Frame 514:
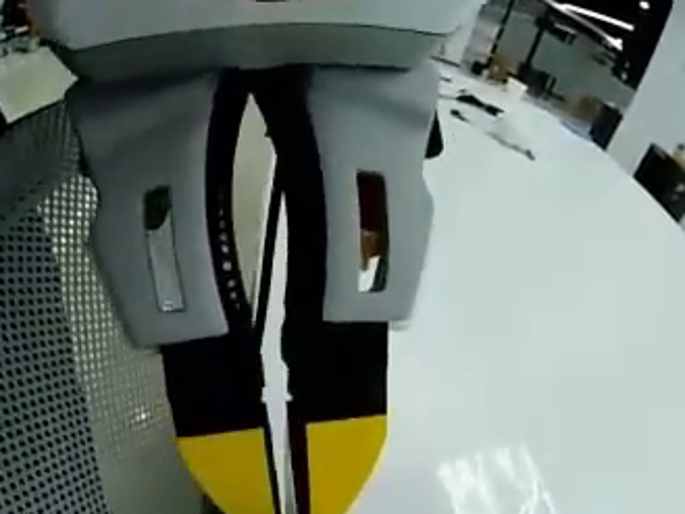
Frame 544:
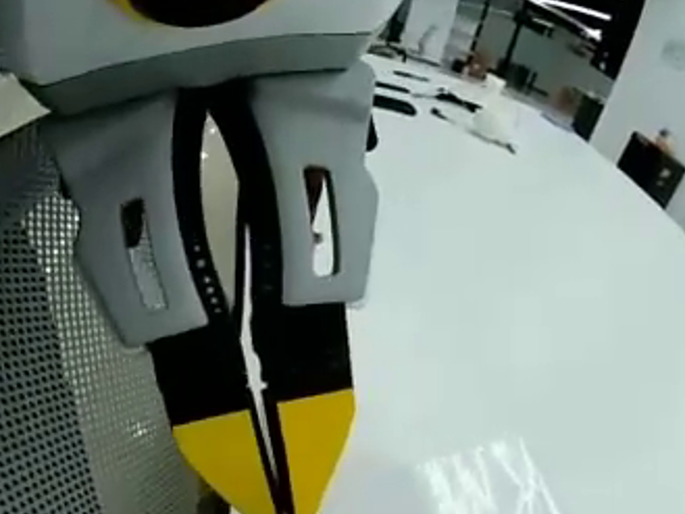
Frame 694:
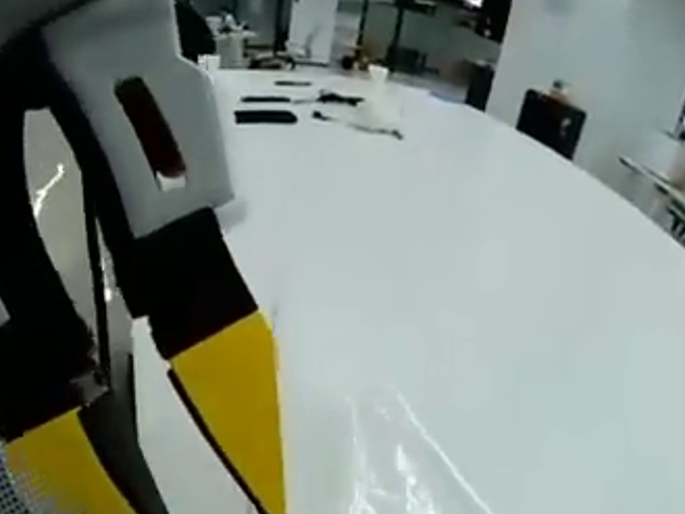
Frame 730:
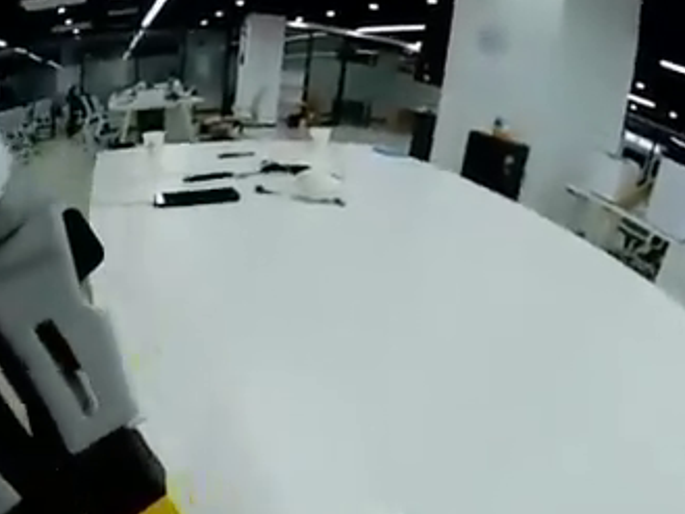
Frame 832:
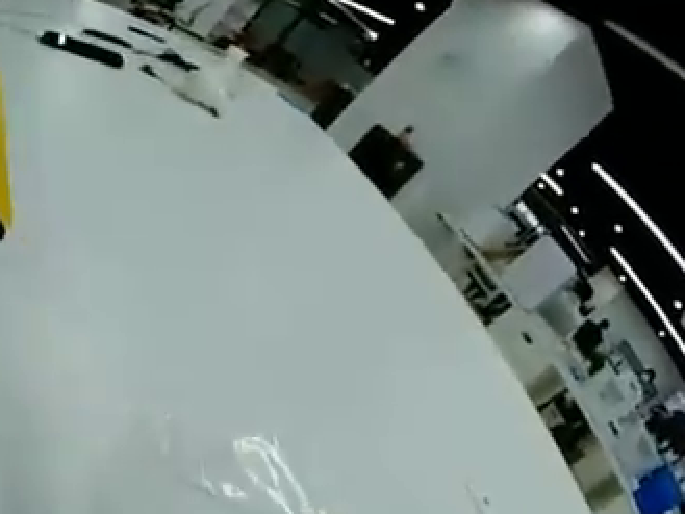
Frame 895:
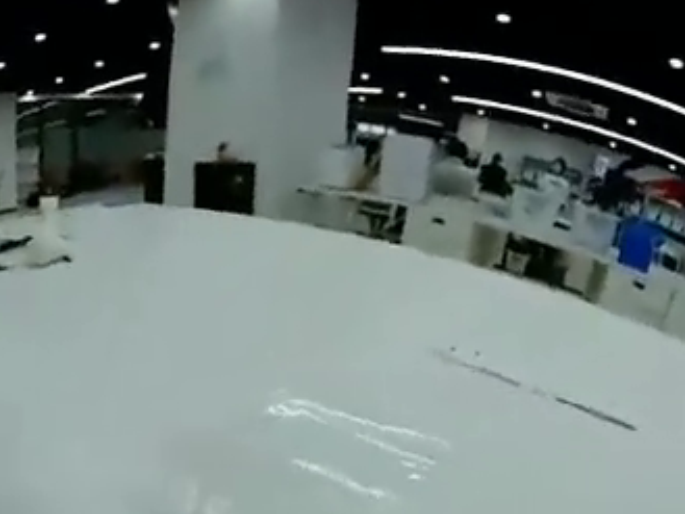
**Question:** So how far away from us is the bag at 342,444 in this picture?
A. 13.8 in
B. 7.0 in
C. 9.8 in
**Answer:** A

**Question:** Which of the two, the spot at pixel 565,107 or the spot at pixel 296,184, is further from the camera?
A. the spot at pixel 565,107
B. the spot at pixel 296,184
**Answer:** A

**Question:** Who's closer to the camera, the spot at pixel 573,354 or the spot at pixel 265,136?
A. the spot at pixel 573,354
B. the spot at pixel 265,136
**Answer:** A

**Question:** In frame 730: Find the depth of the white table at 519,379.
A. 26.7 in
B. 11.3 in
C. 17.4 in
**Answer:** C

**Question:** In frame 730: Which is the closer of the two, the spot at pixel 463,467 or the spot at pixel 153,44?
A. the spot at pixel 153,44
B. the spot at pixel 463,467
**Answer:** B

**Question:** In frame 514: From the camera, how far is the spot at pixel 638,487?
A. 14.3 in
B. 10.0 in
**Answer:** B

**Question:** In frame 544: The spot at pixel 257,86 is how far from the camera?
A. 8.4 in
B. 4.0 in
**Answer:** B

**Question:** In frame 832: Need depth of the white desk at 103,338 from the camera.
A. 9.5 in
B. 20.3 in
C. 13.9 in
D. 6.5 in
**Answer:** A

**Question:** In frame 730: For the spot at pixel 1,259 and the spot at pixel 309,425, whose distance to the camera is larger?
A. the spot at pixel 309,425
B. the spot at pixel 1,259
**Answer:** A

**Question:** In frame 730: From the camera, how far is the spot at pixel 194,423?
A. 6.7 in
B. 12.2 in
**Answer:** B

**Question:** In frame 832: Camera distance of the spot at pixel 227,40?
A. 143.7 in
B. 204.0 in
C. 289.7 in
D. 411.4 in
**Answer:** B

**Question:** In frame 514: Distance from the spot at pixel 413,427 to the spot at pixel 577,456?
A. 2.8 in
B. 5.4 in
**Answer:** B

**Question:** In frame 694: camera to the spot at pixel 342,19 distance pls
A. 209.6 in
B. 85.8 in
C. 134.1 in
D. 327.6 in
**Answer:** A

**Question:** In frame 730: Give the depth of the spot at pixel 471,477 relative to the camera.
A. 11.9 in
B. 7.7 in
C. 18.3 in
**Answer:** A

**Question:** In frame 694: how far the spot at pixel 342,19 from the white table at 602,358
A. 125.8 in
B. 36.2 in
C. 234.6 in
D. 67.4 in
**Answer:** C

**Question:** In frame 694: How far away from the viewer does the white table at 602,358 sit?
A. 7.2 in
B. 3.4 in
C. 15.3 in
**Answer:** C

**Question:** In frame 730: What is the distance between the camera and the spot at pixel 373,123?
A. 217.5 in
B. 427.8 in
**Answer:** A

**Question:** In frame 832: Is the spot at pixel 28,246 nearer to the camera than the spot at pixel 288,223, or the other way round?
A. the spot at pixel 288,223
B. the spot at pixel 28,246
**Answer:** B

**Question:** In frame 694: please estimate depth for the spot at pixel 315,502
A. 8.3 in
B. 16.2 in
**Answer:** A

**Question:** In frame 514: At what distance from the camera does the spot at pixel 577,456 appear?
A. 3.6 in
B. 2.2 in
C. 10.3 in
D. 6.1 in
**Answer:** C

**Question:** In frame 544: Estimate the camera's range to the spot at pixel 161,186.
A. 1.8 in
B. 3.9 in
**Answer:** B

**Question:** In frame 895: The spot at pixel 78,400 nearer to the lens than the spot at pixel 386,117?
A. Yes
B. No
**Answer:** A

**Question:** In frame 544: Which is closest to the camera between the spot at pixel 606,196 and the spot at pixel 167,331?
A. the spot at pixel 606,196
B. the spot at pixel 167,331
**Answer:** B

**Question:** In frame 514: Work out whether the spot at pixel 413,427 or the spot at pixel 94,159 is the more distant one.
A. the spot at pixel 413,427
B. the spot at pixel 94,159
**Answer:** A

